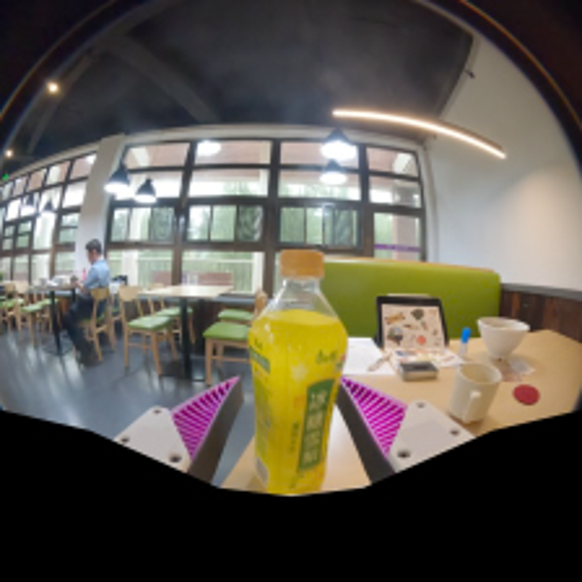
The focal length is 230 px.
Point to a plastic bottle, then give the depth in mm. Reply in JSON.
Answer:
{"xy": [297, 372], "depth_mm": 126}

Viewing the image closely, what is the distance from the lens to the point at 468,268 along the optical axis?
1.14 metres

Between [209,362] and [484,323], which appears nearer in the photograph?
[484,323]

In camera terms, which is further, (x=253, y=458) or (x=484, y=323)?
(x=484, y=323)

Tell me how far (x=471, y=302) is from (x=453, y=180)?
191.4cm

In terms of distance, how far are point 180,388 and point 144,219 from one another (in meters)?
2.64

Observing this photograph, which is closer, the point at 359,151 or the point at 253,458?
the point at 253,458

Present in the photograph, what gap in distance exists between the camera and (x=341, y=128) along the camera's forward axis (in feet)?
9.33

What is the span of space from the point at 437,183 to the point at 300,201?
212.4 cm

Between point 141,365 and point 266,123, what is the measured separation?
12.047 feet

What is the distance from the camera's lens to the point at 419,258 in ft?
10.44

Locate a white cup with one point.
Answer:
(502, 339)

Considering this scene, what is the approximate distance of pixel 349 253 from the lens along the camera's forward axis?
3.17 m

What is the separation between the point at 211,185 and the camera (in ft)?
9.99

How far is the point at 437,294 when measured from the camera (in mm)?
1181

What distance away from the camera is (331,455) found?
22.6 cm

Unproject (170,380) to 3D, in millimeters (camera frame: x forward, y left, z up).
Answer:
(1744, 1123, -835)

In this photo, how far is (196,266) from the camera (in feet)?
10.43

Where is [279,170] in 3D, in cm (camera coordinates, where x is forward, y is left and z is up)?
(311.7, 20.0, 181.9)
